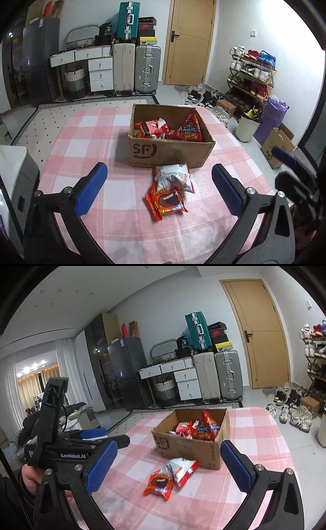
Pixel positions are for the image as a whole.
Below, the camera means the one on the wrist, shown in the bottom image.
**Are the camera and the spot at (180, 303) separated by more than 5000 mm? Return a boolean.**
false

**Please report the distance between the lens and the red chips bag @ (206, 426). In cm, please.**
33.2

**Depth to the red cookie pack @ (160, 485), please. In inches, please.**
10.8

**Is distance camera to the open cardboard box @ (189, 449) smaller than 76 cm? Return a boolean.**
true

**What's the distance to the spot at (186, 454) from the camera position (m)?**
0.343

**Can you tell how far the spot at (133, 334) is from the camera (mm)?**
2466

